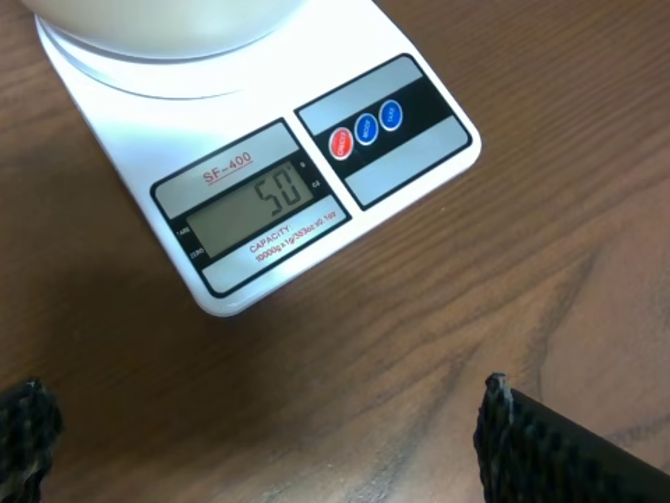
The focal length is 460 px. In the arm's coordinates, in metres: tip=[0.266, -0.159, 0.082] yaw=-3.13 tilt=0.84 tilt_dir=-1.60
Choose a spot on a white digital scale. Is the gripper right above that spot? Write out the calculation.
White digital scale: at (278, 140)
Spot straight below the gripper: (257, 423)
Offset right in the image ≈ 0.005 m
Offset up in the image ≈ 0.115 m
Image right, in the arm's axes = (cos(yaw), sin(yaw)) = (cos(-3.13), sin(-3.13)) = (-1.000, -0.012)
Image up, in the arm's axes = (-sin(yaw), cos(yaw)) = (0.012, -1.000)
Move = offset right × image right + offset up × image up = 0.005 × (-1.000, -0.012) + 0.115 × (0.012, -1.000) = (-0.004, -0.115) m
New position = tip + move = (0.266, -0.159) + (-0.004, -0.115) = (0.262, -0.274) m
Distance to move = √((-0.004)² + (-0.115)²) = 0.115 m
Lined up (within 0.02 m)? 0.115 ≥ 0.02, so no
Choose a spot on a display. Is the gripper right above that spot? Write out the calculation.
Display: at (275, 193)
Spot straight below the gripper: (257, 423)
Offset right in the image ≈ 0.005 m
Offset up in the image ≈ 0.090 m
Image right, in the arm's axes = (cos(yaw), sin(yaw)) = (cos(-3.13), sin(-3.13)) = (-1.000, -0.012)
Image up, in the arm's axes = (-sin(yaw), cos(yaw)) = (0.012, -1.000)
Move = offset right × image right + offset up × image up = 0.005 × (-1.000, -0.012) + 0.090 × (0.012, -1.000) = (-0.004, -0.090) m
New position = tip + move = (0.266, -0.159) + (-0.004, -0.090) = (0.262, -0.249) m
Distance to move = √((-0.004)² + (-0.090)²) = 0.090 m
Lined up (within 0.02 m)? 0.090 ≥ 0.02, so no
